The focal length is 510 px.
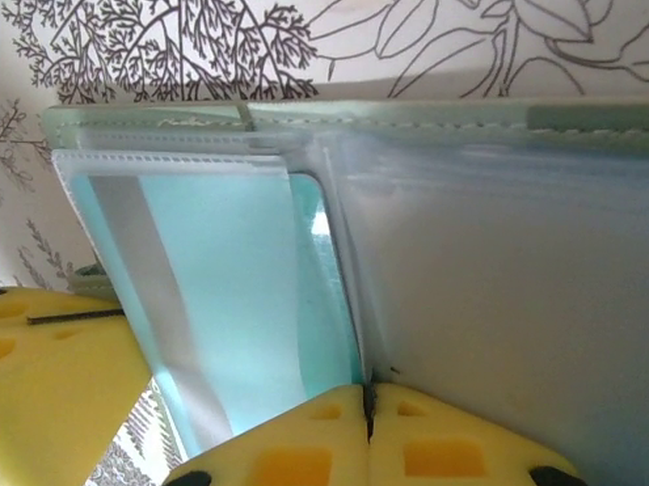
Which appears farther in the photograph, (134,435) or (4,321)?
(134,435)

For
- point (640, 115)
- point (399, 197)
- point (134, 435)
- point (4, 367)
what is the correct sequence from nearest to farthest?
point (640, 115)
point (399, 197)
point (4, 367)
point (134, 435)

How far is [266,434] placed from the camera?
0.246 ft

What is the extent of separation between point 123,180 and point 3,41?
54mm

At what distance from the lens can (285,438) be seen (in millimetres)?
74

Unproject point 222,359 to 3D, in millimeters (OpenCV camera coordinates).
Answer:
(-21, 24, 109)

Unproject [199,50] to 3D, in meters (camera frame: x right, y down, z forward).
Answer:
(-0.020, -0.032, 0.084)

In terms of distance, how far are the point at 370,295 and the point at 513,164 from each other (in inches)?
1.29

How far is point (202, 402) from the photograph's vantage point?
12.3cm

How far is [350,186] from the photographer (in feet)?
0.246

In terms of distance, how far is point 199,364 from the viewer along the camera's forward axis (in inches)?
4.49

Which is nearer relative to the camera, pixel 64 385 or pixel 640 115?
pixel 640 115

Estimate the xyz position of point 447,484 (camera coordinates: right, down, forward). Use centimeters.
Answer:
(1.5, 2.9, 6.1)

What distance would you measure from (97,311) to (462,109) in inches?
3.76

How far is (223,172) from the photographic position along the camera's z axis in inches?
3.28

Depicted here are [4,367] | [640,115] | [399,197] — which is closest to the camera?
[640,115]

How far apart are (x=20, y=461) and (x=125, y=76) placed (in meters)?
0.072

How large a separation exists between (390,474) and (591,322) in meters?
0.031

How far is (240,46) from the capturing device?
7.9 cm

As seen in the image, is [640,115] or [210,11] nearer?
[640,115]

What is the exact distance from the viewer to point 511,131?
2.32 inches

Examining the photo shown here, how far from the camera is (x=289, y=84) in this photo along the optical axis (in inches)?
3.02

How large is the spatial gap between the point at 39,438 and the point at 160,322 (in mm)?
29
